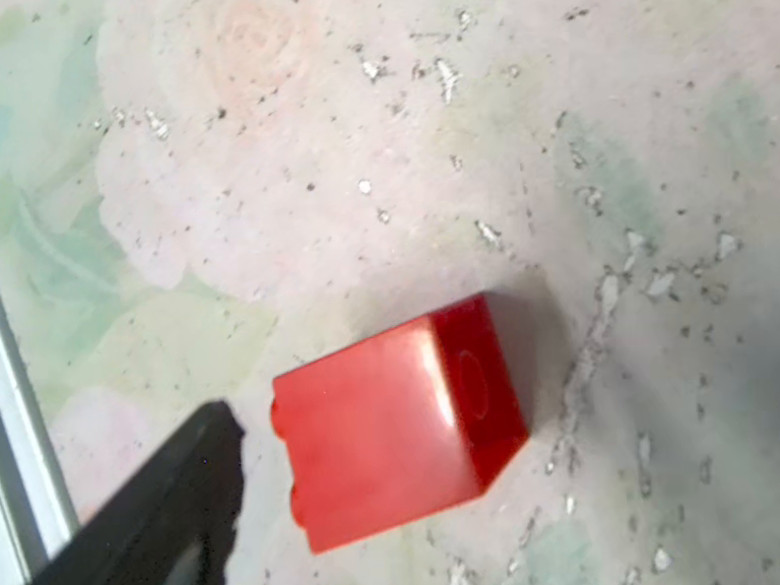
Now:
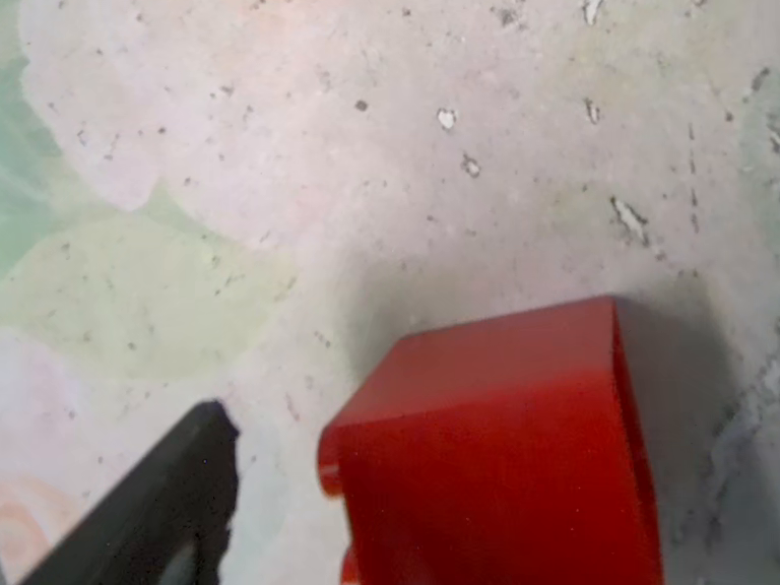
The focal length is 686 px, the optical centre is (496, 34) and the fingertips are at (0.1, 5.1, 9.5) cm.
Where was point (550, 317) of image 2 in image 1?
[442, 311]
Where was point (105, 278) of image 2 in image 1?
[157, 340]
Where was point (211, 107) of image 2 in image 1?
[217, 206]
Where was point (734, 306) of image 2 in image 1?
[565, 284]
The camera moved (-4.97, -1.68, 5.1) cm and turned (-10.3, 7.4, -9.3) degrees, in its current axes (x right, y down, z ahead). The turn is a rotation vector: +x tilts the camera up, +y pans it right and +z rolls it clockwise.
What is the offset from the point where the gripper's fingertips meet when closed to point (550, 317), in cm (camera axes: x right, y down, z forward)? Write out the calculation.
Match in image 1: (442, 311)
Lens distortion: small
Corrected for the turn = (442, 311) rotated by (10.3, -7.4, 9.3) degrees = (324, 162)
Parallax in x = 324 - 550 = -226 px
Pixels from centre = 324 - 496 = -172 px
Depth = (focal length · move right - pixels from centre · move ahead) / parallax = (686 · (-4.97) - (-172) · 5.1) / (-226) = (-3409.42 - (-877.2)) / (-226) = -2532.22 / (-226) = 11.2 cm
Right of the camera ≈ 0.9 cm
Down from the camera ≈ 4.3 cm
From the fingertips = (right, down, depth) - fingertips = (0.9, 4.3, 11.2) - (0.1, 5.1, 9.5) = (0.8, -0.8, 1.7) cm
Is that point where the fingertips would close? no
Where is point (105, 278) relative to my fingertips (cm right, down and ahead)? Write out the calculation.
Match in image 1: (157, 340)
Lens distortion: small, but non-square pixels can throw off triangulation
Depth ≈ 13.0 cm
Right of the camera ≈ -7.5 cm
Down from the camera ≈ 4.3 cm
From the fingertips = (right, down, depth) - fingertips = (-7.5, 4.3, 13.0) - (0.1, 5.1, 9.5) = (-7.6, -0.8, 3.5) cm
Is that point where the fingertips would close? no
